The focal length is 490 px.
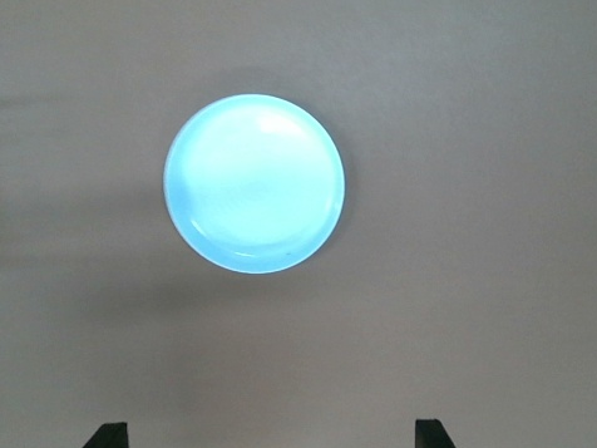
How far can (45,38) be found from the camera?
19.48 inches

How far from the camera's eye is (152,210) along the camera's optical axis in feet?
1.739

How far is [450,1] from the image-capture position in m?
0.486

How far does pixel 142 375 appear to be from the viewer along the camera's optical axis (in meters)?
0.569

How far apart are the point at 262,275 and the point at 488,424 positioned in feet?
1.104

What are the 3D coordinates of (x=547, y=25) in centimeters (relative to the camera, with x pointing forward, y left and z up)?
(49.0, -24.9, 19.7)

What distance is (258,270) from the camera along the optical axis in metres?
0.533

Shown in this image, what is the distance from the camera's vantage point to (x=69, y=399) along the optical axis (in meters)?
0.576

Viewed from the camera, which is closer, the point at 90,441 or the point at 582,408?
the point at 90,441

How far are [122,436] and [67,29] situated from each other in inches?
18.47

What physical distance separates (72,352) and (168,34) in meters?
0.372

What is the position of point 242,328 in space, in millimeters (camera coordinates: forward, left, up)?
(557, 65, -121)

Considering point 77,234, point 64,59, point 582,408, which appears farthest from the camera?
point 582,408

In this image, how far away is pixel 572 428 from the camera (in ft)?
1.908

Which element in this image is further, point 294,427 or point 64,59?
point 294,427

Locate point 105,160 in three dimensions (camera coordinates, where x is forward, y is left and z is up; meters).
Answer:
(0.519, 0.203, 0.067)

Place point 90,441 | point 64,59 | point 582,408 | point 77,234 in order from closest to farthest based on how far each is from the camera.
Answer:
point 90,441 → point 64,59 → point 77,234 → point 582,408

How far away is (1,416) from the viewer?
581 millimetres

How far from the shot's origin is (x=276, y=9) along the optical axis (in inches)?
19.25

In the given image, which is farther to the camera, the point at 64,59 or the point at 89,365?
the point at 89,365

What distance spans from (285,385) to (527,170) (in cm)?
36.6

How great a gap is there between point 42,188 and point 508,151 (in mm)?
500

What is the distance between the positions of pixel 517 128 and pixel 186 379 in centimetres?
46.6
